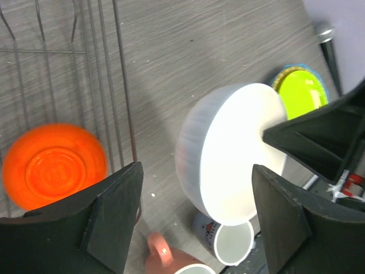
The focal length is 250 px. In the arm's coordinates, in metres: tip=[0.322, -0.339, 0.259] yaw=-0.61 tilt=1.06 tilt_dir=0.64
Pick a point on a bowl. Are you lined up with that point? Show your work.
Bowl: at (227, 154)
Where the gripper would land, going straight down: (116, 164)
Error right in the picture ≈ 0.044 m
Error up in the picture ≈ 0.010 m
Picture right, in the arm's axes = (cos(yaw), sin(yaw)) = (cos(-0.61), sin(-0.61)) = (0.820, -0.573)
Picture up, in the arm's axes = (-sin(yaw), cos(yaw)) = (0.573, 0.820)
Move = error right * picture right + error up * picture up = 0.044 * (0.820, -0.573) + 0.010 * (0.573, 0.820) = (0.042, -0.017) m
New position = tip + move = (0.322, -0.339) + (0.042, -0.017) = (0.364, -0.356) m
Distance to move = sqrt(0.042^2 + (-0.017)^2) = 0.045 m
Lined up (within 0.02 m)? 0.045 >= 0.02, so no
